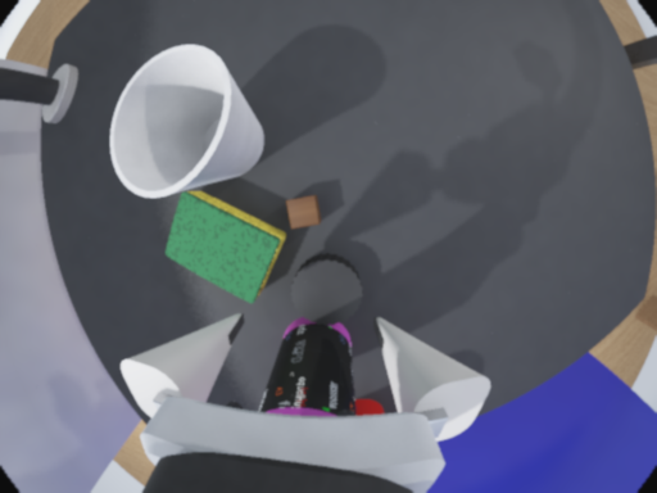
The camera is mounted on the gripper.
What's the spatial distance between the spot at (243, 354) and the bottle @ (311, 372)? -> It comes to 11.9 cm.
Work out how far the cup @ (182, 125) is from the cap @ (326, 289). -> Somewhere around 16.3 cm.
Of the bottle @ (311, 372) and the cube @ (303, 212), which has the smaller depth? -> Pretty sure it's the bottle.
